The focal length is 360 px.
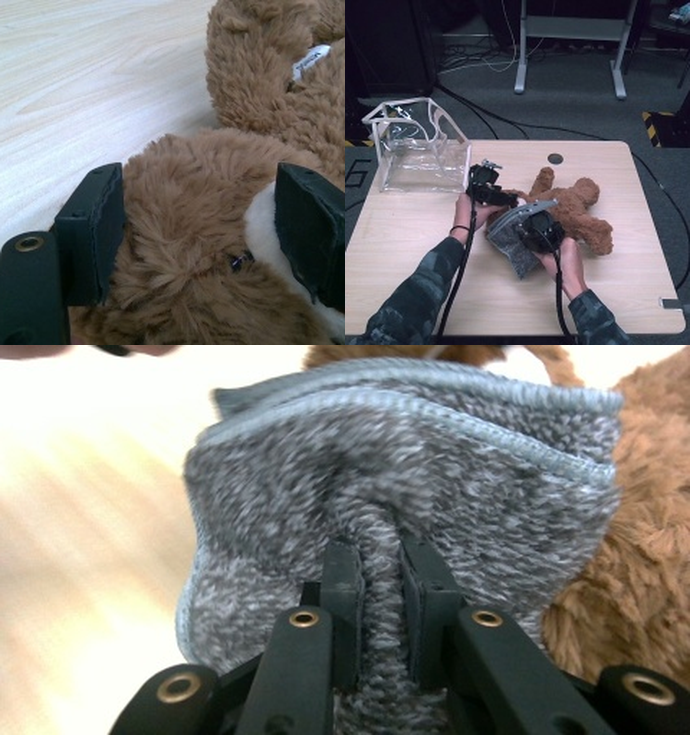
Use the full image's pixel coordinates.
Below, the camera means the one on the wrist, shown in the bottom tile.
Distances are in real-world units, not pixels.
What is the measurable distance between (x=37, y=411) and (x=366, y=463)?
265mm

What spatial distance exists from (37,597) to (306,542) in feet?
0.580

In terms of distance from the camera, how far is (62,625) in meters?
0.181

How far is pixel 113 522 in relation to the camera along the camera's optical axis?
0.665 feet

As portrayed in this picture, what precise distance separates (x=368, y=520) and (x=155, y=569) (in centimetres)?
14.7

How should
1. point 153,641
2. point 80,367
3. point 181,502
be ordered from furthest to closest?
point 80,367 → point 181,502 → point 153,641

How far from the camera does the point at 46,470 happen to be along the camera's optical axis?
0.217m

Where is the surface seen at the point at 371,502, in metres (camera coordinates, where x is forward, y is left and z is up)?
(0.097, -0.007, 0.010)

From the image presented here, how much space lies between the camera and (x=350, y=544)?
3.83 inches

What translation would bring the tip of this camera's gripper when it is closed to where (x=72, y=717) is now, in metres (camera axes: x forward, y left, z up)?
(0.052, 0.136, -0.077)

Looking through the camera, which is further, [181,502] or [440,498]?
[181,502]

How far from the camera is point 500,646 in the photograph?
0.062m

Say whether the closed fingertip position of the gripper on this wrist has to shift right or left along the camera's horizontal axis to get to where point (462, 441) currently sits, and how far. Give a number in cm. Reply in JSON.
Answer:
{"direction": "right", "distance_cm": 2.2}

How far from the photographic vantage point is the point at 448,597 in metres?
0.074

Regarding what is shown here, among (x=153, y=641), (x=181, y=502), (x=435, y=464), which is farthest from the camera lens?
(x=181, y=502)

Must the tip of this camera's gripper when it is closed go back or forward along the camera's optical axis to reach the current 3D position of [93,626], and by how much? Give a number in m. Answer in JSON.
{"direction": "forward", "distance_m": 0.068}

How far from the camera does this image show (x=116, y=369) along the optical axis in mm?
249

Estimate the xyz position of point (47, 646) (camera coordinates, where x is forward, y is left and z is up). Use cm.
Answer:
(17.7, 14.9, -5.4)

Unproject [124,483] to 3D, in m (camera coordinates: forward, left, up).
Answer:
(0.213, 0.133, 0.034)

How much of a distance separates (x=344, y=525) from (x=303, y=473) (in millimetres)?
18

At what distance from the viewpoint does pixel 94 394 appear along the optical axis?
0.241 metres

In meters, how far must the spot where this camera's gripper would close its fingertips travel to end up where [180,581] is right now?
0.125

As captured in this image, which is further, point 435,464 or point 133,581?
point 133,581

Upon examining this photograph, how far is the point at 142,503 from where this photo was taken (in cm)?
20.7

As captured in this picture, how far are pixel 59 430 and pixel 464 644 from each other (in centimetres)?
28.1

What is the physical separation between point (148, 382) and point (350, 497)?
22.3 cm

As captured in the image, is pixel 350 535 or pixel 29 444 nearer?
pixel 350 535
